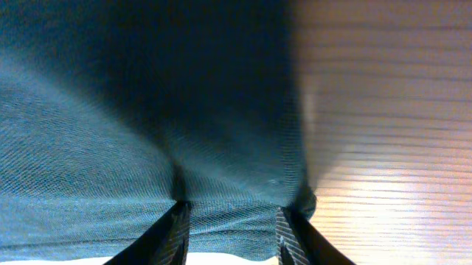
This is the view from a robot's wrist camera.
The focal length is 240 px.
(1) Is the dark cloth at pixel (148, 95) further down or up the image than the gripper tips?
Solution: up
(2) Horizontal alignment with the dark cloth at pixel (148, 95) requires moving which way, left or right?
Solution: left
